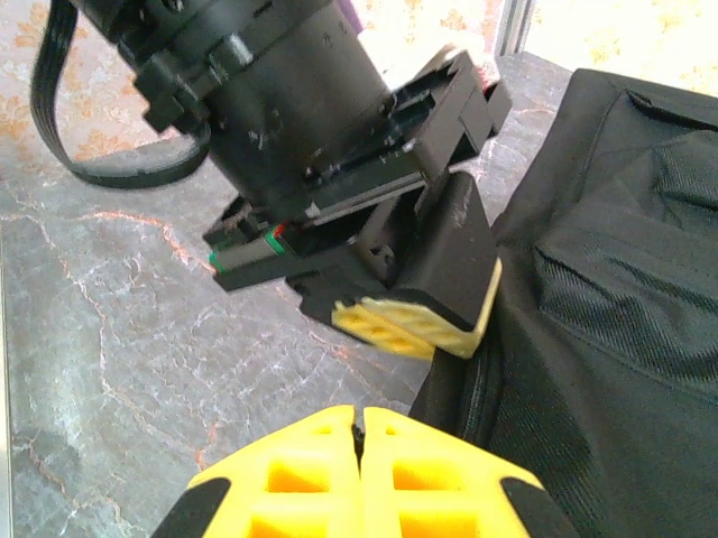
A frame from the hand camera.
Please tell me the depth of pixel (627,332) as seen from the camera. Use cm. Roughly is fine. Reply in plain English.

About 20cm from the camera.

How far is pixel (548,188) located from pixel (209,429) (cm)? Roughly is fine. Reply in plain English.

Around 23cm.

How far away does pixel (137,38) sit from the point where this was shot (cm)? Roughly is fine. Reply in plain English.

About 11cm.

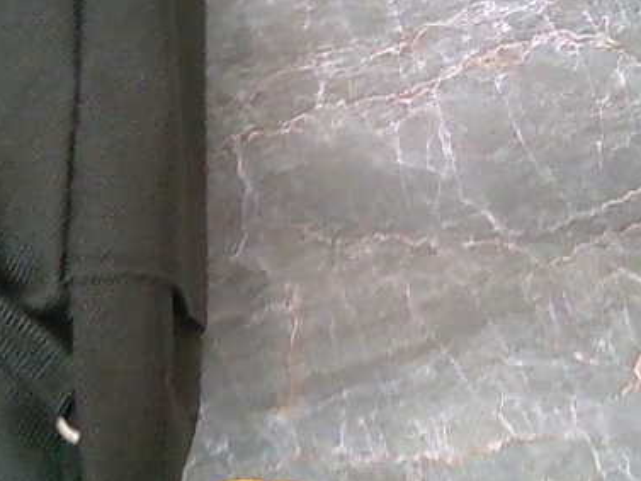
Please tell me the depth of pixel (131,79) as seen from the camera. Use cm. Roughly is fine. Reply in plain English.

About 14cm from the camera.

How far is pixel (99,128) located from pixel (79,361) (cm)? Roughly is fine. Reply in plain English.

Around 5cm.

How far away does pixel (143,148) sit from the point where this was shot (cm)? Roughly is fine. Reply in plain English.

About 13cm.

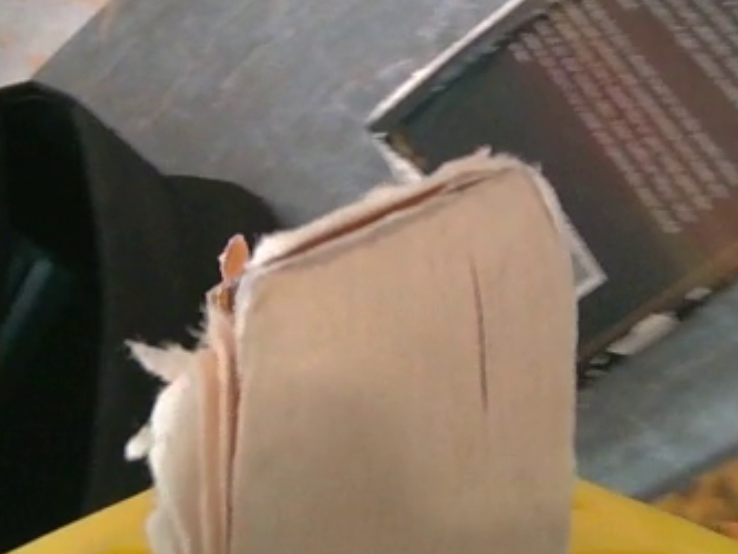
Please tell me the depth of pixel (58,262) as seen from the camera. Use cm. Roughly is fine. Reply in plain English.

About 38cm from the camera.

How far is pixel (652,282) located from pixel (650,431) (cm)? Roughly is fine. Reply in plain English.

Around 5cm.

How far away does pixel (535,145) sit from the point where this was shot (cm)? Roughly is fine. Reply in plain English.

About 32cm.

